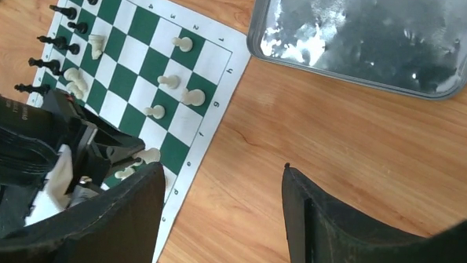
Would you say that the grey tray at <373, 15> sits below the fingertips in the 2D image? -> no
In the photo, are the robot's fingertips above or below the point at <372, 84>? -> below
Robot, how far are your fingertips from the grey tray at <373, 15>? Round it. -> ~21 cm
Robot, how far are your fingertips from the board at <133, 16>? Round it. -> ~33 cm
